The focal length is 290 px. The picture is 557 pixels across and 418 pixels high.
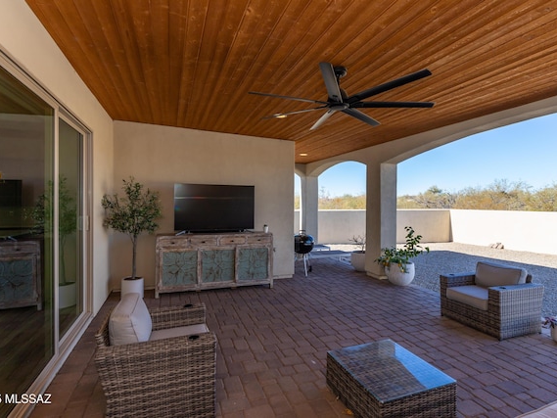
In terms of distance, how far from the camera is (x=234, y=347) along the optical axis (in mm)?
3104

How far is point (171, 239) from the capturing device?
4773mm

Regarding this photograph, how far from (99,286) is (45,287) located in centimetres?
183

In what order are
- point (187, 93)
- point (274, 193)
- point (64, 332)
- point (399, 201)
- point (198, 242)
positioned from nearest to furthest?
point (64, 332)
point (187, 93)
point (198, 242)
point (274, 193)
point (399, 201)

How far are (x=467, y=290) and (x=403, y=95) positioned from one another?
2.60 meters

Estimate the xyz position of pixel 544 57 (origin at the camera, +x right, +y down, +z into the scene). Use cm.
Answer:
(235, -134, 259)

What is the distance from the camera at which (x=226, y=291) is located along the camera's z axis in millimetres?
5134

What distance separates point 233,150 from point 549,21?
457 centimetres

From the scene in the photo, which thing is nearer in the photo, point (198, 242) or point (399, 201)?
point (198, 242)

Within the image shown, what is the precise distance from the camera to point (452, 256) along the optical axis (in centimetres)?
889

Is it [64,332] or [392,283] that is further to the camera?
[392,283]

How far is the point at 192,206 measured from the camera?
5124mm

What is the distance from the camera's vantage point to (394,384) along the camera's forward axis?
6.39 feet

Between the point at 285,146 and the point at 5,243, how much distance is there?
4.86 meters

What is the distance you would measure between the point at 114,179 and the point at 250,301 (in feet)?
10.0

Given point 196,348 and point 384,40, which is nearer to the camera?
point 196,348

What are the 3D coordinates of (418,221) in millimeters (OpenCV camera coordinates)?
(5776, 527, 12099)

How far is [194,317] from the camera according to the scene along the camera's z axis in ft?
8.69

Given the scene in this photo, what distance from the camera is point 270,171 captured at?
6008mm

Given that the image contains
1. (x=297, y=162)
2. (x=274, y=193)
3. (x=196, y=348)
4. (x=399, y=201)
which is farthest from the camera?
(x=399, y=201)

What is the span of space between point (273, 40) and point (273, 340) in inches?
117

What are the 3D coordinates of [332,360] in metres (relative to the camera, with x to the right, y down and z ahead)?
(0.42, 1.19, 2.31)

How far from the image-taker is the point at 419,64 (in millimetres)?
2734
